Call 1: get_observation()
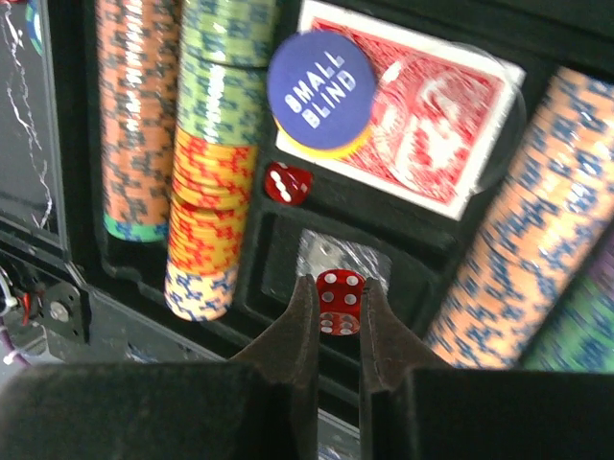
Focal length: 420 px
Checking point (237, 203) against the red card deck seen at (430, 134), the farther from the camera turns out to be point (237, 203).
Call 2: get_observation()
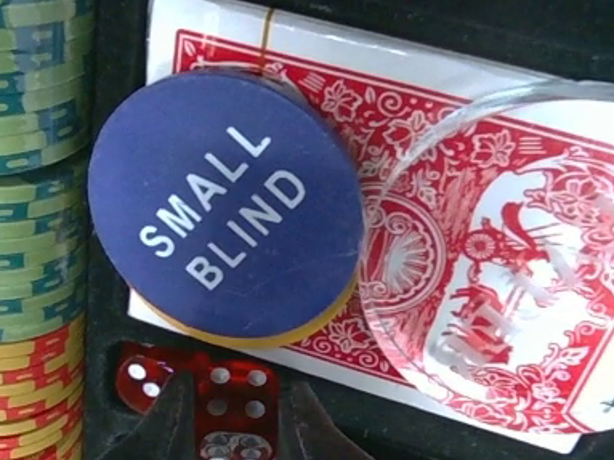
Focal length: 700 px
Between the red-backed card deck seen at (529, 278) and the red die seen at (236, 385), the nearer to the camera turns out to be the red-backed card deck.
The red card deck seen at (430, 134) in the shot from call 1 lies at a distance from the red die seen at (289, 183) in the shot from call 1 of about 0.074m.
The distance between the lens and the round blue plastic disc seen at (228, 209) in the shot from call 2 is 0.114m.
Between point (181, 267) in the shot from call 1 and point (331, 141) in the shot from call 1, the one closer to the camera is point (331, 141) in the shot from call 1.
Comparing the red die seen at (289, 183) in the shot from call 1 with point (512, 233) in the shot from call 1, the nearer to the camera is point (512, 233) in the shot from call 1.
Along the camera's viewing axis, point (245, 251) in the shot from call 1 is 0.235m out.
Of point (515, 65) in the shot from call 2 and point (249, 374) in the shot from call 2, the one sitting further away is point (249, 374) in the shot from call 2.
